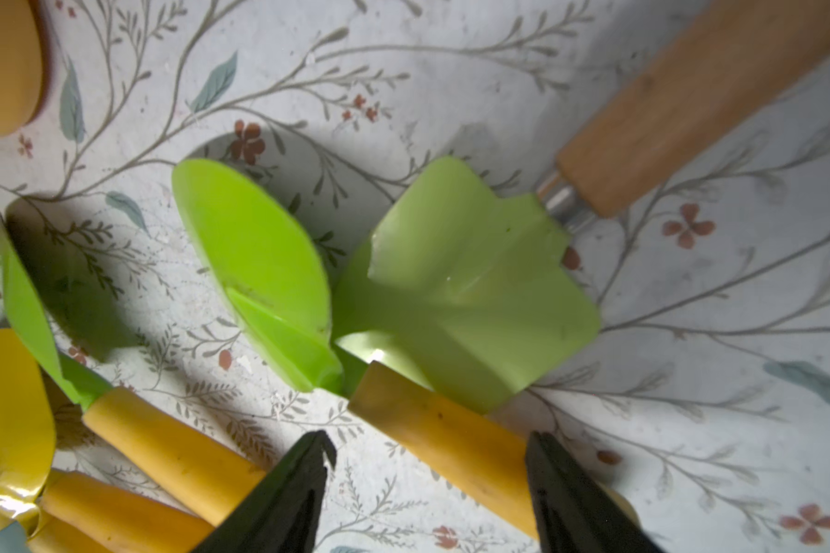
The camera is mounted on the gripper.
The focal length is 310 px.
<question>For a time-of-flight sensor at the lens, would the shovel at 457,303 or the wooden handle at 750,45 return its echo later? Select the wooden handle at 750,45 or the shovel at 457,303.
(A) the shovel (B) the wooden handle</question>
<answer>(A) the shovel</answer>
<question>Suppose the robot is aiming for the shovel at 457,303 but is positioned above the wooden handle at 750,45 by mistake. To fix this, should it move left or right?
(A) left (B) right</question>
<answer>(A) left</answer>
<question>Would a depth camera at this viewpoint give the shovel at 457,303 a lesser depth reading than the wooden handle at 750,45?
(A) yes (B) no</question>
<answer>(B) no</answer>
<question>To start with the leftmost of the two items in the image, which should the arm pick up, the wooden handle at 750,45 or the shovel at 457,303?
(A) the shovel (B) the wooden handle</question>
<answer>(A) the shovel</answer>
